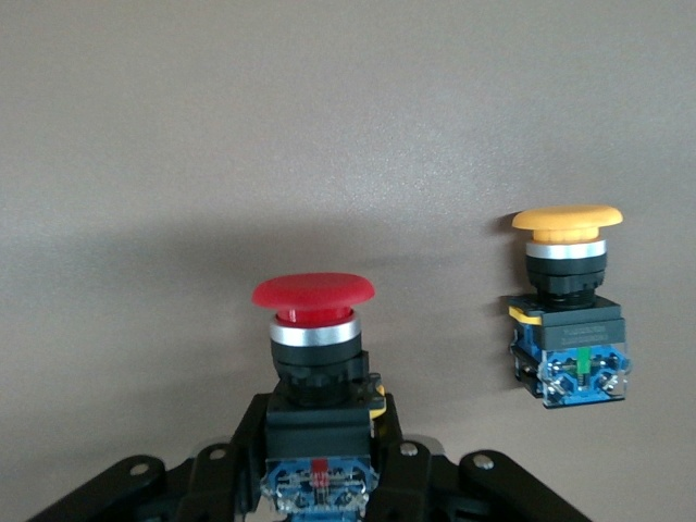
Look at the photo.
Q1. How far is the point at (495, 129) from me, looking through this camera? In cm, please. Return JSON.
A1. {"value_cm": 17.9}

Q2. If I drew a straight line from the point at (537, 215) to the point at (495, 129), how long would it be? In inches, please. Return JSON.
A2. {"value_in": 1.7}

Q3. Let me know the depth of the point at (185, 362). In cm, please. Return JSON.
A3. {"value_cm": 18.5}

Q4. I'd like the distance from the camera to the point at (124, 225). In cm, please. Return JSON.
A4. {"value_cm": 17.8}

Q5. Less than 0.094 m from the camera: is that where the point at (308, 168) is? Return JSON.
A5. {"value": false}

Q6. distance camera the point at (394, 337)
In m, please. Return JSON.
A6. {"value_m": 0.188}

